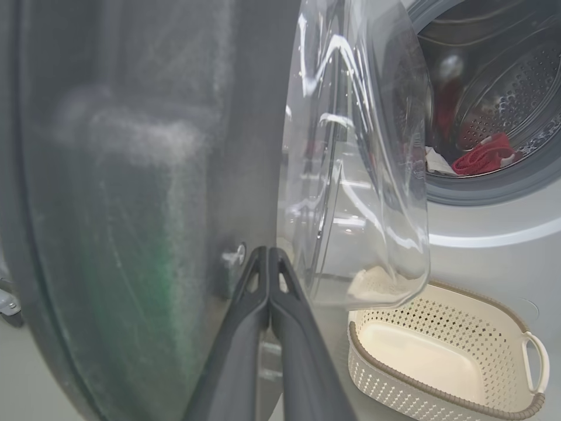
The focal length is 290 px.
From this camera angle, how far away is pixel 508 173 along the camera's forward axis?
0.451 meters

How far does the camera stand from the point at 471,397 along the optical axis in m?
0.492

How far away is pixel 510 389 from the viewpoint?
442 mm

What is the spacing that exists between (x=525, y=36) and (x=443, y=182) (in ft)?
1.146

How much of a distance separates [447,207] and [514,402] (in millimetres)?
294

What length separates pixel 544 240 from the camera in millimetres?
445

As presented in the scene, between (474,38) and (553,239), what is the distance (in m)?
0.413

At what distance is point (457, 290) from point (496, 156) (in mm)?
237

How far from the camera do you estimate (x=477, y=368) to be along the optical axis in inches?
20.71

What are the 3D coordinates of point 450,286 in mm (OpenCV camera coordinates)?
(300, 136, 527)

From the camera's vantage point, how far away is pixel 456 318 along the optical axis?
542 mm

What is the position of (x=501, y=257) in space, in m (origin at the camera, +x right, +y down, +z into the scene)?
(0.359, 0.077, 0.482)

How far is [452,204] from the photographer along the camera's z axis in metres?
0.480

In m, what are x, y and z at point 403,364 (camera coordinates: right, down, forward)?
(0.223, 0.281, 0.539)

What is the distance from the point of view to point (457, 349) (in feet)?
1.811

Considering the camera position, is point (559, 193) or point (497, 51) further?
point (497, 51)

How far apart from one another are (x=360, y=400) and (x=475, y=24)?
72.2 centimetres

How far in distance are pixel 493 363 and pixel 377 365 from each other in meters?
0.260

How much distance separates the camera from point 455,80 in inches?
25.70
